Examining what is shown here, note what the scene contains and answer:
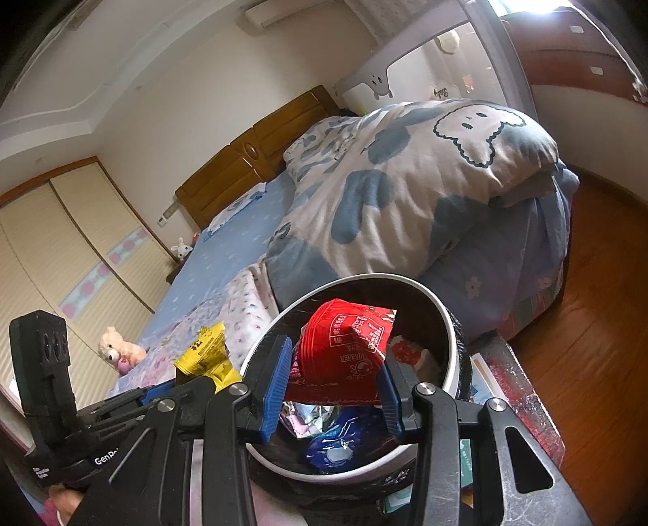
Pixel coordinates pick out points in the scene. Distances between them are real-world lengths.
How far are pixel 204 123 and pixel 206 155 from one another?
331mm

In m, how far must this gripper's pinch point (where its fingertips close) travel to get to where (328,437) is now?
0.125

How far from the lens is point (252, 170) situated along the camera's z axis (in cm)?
209.9

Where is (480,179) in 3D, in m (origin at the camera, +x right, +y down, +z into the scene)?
(0.209, -0.136, 0.281)

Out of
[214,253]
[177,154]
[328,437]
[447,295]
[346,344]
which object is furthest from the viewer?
[177,154]

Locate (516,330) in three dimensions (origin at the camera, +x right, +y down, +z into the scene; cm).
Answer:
(50.0, 14.2, 51.8)

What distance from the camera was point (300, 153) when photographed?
1.735m

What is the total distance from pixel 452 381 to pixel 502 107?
495mm

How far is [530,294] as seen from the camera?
0.445 m

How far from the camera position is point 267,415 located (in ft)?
0.225

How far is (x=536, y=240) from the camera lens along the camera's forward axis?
1.230ft

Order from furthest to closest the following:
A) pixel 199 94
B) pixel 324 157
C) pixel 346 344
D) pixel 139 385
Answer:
pixel 199 94 > pixel 324 157 > pixel 139 385 > pixel 346 344

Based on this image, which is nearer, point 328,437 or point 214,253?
point 328,437

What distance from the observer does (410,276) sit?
347 millimetres

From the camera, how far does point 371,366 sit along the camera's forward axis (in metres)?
0.105

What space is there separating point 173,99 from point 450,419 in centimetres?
286.3

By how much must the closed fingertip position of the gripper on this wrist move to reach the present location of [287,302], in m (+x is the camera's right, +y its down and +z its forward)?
(-0.066, 0.002, 0.254)

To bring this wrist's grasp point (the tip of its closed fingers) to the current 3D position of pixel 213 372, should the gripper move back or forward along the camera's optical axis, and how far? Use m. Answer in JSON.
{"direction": "forward", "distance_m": 0.035}

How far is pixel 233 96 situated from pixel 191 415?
257.1cm

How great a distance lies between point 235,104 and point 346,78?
1126 mm

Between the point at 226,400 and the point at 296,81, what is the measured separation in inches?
99.04

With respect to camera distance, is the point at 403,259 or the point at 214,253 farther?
the point at 214,253

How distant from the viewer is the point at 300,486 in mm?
127

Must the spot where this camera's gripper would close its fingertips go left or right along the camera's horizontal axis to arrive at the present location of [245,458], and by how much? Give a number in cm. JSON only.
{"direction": "left", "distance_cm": 2.3}

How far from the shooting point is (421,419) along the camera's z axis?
0.065m

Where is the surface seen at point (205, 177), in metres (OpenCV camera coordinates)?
(-1.207, -0.976, 2.063)

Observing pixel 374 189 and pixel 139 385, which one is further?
pixel 139 385
